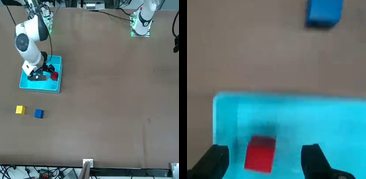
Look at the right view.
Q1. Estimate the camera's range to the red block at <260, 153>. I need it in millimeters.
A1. Approx. 292 mm.

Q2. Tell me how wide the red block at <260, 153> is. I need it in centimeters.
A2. Approx. 4.7 cm.

